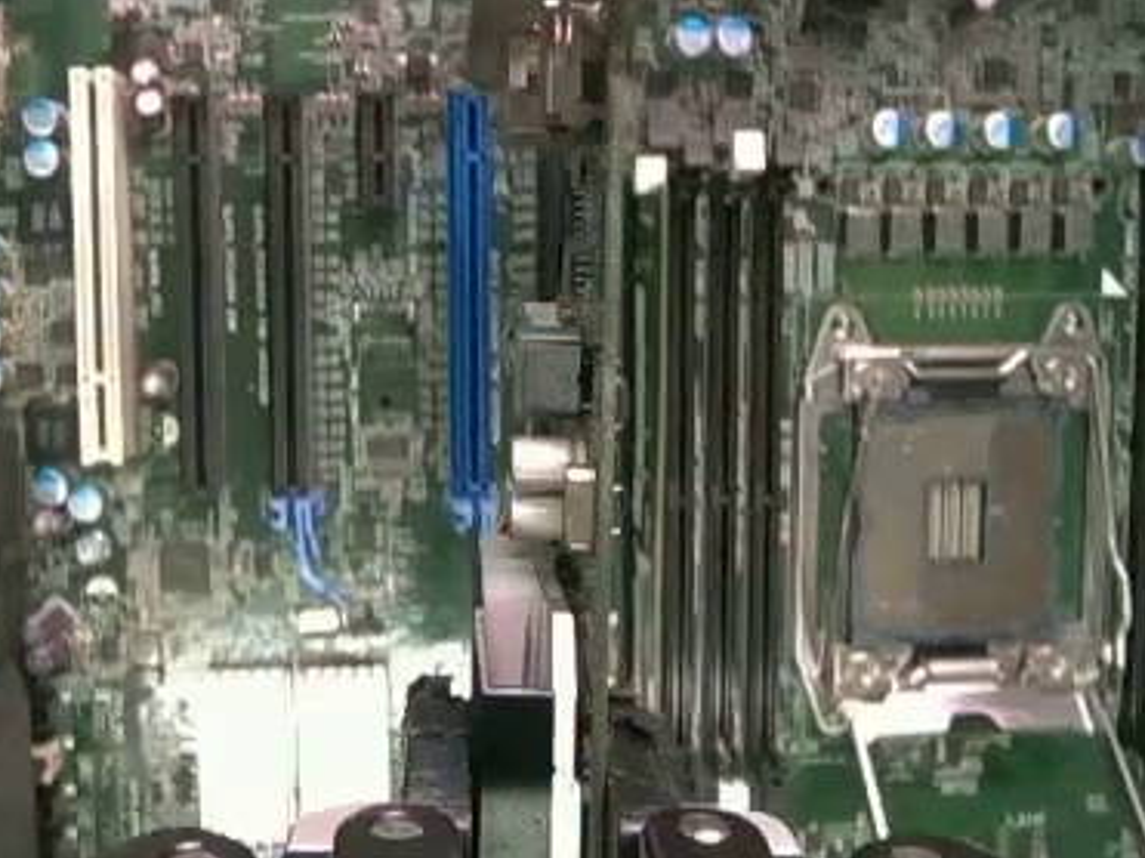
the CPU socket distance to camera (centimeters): 29.0
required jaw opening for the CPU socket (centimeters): 7.7
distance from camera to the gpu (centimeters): 13.7
